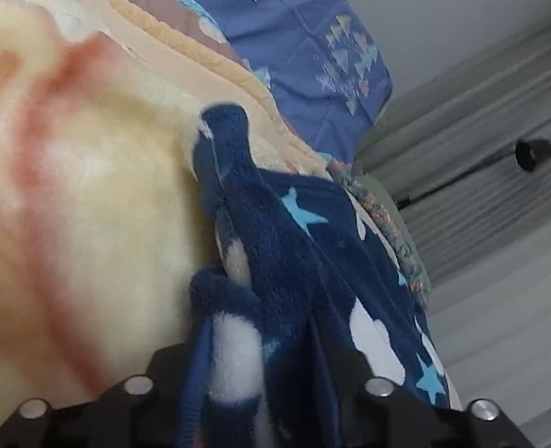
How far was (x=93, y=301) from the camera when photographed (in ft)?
0.307

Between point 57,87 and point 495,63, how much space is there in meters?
1.866

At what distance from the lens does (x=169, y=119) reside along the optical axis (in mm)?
179

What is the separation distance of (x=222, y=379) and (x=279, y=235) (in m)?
0.054

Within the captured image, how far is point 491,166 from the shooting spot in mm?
1275

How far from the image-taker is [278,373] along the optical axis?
0.334 ft

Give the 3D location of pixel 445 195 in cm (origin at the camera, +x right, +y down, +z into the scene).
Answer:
(71.3, -12.1, 136.8)

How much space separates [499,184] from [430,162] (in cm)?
33.5

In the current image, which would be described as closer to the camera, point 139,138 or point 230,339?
point 230,339

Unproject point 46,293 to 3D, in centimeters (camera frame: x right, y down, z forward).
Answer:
(-6.2, 1.9, 8.1)

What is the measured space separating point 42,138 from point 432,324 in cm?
139.4

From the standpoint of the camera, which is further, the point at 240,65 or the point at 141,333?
the point at 240,65

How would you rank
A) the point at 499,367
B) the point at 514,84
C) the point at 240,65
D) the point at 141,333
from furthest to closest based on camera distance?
1. the point at 514,84
2. the point at 499,367
3. the point at 240,65
4. the point at 141,333

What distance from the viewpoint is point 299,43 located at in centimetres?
96.7

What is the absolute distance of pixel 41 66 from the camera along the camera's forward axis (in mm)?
107

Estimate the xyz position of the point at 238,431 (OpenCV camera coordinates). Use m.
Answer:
(-0.011, 0.063, 0.095)

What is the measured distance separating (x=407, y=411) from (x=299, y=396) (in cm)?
4.0

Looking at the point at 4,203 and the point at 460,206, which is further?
the point at 460,206

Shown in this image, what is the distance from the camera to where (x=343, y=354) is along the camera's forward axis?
92mm

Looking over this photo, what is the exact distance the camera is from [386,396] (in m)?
0.073

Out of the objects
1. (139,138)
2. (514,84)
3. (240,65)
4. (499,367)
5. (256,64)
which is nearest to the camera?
(139,138)

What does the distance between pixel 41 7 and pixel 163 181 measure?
0.102 meters

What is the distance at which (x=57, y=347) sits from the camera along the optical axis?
0.078m
